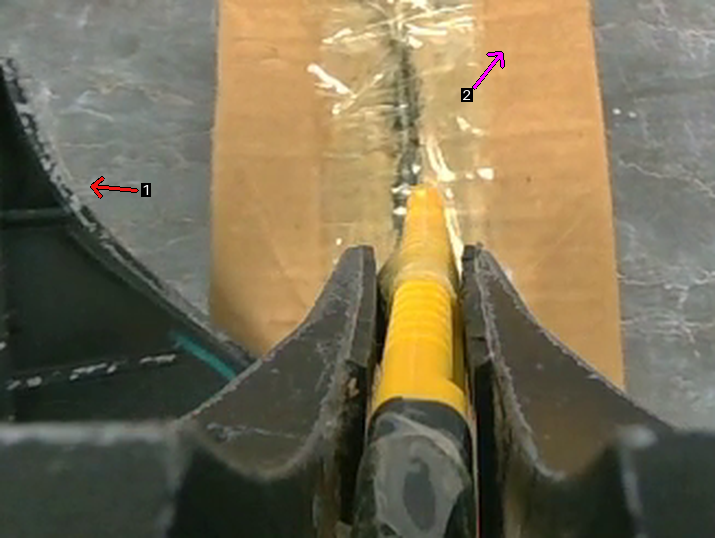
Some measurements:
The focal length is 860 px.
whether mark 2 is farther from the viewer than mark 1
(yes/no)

no

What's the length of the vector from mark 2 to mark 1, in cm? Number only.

24.4

